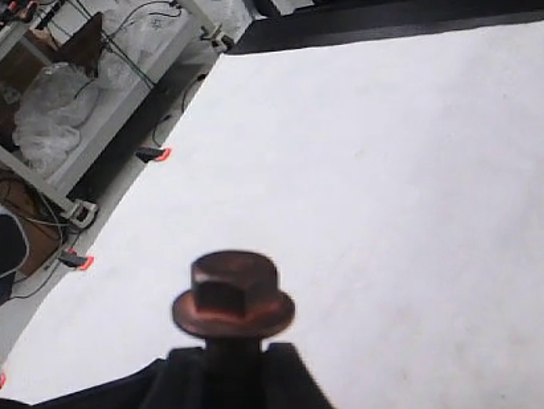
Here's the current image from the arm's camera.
Operator: Find the distance between pixel (106, 200) and the camera.
Robot: 2.36 m
Operator: Say which is nearer to the lens: pixel (211, 41) or pixel (502, 35).
Robot: Pixel (502, 35)
Operator: what is the distance from camera to pixel (192, 40) minus the distance to pixel (404, 37)
Robot: 2.07 m
Operator: If I'm looking through this camera, how far away is pixel (118, 49)?
Robot: 2.61 m
Operator: Tell me how far into the scene pixel (526, 346) sits, measured from the camera.
Robot: 0.37 m
